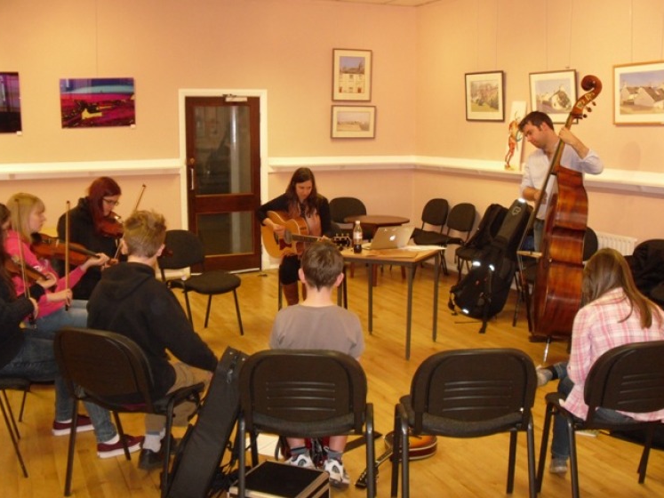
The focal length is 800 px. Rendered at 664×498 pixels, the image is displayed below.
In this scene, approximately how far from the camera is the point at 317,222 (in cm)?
633

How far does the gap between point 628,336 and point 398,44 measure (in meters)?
6.71

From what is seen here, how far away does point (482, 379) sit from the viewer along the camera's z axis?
122 inches

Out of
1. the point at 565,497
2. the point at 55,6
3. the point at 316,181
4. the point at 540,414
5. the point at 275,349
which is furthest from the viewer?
the point at 316,181

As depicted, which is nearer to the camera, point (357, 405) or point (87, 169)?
point (357, 405)

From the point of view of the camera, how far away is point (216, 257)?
29.0 feet

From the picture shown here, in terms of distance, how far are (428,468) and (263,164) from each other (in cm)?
539

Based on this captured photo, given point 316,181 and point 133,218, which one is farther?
point 316,181

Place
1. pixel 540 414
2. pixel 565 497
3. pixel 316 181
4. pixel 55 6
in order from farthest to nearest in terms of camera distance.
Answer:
pixel 316 181 → pixel 55 6 → pixel 540 414 → pixel 565 497

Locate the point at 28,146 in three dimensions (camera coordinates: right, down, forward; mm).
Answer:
(-2898, -982, 7702)

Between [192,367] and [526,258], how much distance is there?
367 cm

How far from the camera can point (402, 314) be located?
7.12 m

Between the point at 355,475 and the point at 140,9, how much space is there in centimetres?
571

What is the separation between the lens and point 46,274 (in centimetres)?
471

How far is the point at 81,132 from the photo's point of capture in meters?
7.91

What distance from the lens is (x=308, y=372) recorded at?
3092 mm

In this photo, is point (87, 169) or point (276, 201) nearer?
point (276, 201)

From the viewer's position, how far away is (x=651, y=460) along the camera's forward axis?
13.6ft

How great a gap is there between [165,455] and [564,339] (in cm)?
352

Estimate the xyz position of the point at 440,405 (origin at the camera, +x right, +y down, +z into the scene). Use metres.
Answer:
(0.43, 0.61, 3.13)

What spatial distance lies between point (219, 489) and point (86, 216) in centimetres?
253

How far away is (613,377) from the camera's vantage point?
10.3ft

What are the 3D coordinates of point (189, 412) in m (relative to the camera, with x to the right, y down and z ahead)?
(-0.66, 0.76, 3.74)
